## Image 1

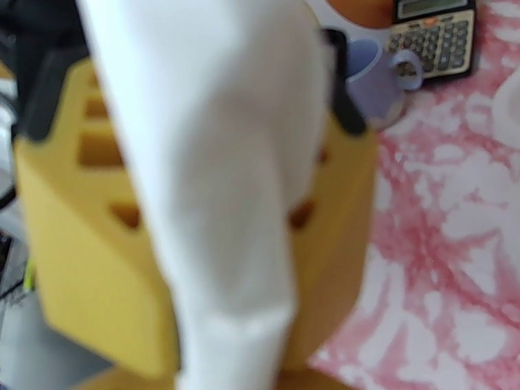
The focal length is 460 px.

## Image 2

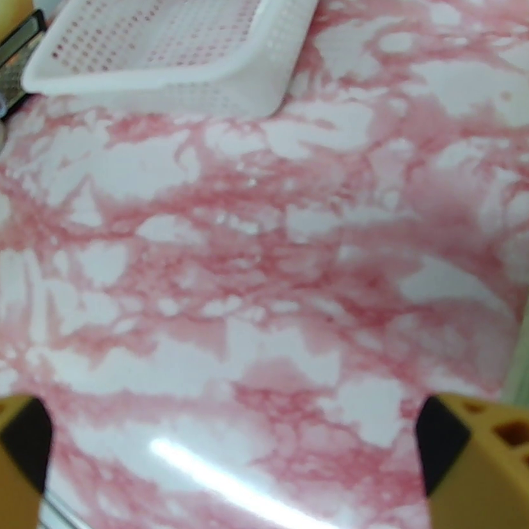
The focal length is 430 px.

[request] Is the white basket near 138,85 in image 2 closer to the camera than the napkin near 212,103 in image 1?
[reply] no
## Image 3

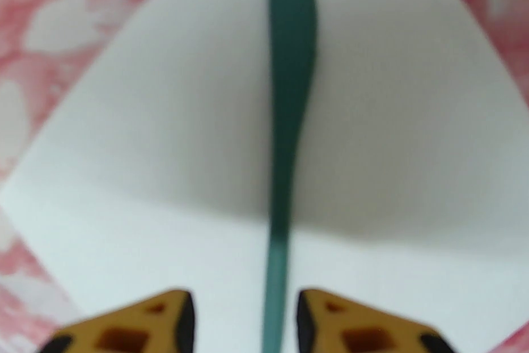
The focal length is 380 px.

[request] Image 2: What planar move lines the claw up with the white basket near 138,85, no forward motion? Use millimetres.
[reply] left by 63 millimeters and up by 43 millimeters
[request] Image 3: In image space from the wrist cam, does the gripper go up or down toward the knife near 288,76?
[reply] up
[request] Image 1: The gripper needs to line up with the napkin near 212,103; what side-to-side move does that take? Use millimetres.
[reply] left by 3 millimeters
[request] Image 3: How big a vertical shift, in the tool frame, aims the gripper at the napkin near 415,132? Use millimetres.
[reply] up by 32 millimeters
